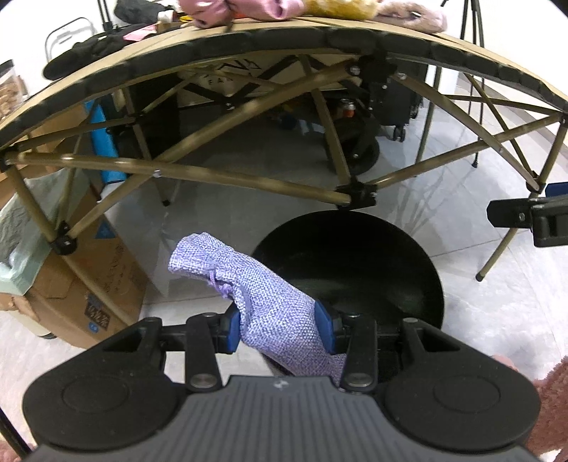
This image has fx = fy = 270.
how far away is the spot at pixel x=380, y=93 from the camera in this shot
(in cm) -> Roughly 63.0 cm.
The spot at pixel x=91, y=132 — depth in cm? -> Roughly 71.5 cm.
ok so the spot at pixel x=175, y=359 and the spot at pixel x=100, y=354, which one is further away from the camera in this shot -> The spot at pixel x=175, y=359.
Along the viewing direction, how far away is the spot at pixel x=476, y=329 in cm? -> Roughly 46.6 cm.
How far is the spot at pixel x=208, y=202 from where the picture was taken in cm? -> Roughly 77.5 cm.
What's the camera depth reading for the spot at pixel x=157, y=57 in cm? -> Roughly 9.3 cm.
